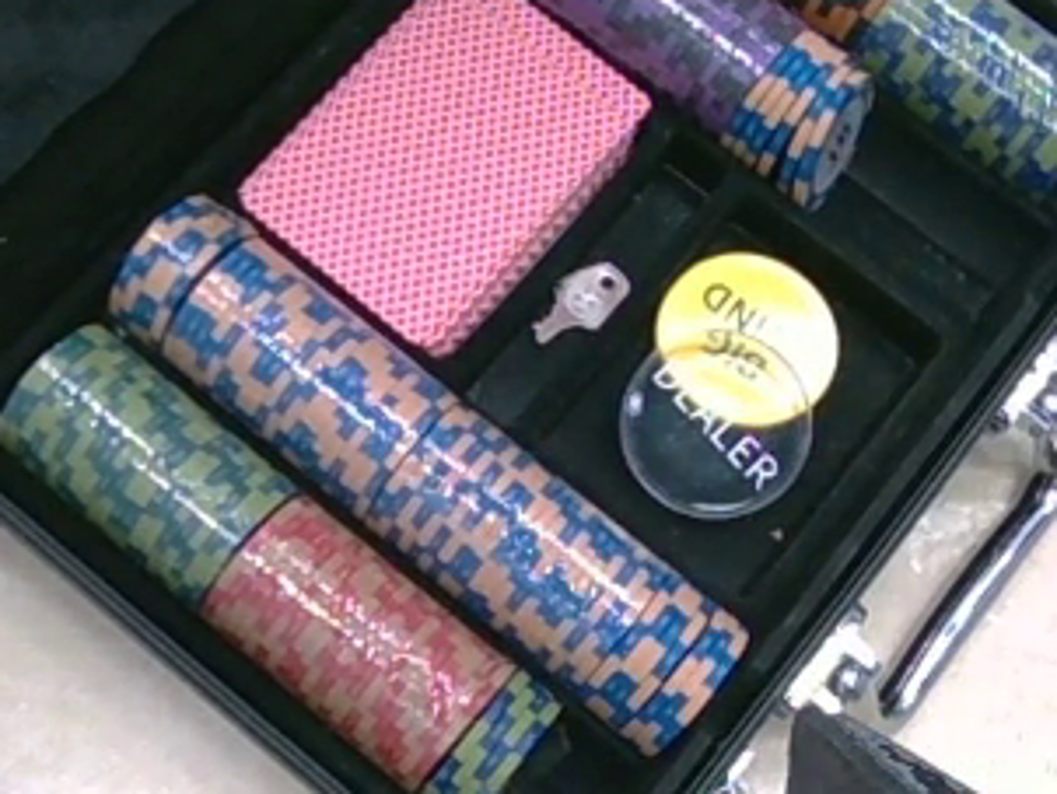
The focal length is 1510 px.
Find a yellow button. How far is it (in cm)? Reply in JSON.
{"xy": [754, 323], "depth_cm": 40.9}
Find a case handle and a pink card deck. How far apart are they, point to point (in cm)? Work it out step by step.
Case handle: at (999, 557), depth ≈ 40.0 cm
Pink card deck: at (442, 155), depth ≈ 40.0 cm
Gap in the image plane ≈ 18.3 cm
Depth gap = 40.0 - 40.0 = 0.0 cm
Straight-line distance = √(gap in the image plane² + depth gap²) = √(18.3² + 0.0²) = 18.3 cm
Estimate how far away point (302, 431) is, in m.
0.36
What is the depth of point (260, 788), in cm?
38.2
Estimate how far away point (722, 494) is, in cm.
39.5
